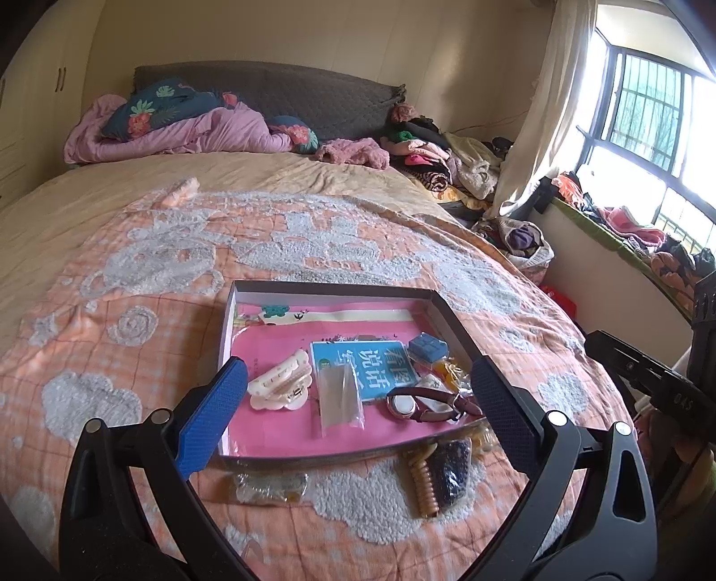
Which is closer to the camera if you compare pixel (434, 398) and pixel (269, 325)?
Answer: pixel (434, 398)
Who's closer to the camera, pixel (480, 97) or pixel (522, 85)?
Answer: pixel (522, 85)
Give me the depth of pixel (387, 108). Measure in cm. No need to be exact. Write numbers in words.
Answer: one hundred seventy-eight centimetres
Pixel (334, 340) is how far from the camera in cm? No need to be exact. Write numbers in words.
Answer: thirty-three centimetres
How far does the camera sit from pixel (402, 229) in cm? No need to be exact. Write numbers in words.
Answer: seventy-four centimetres
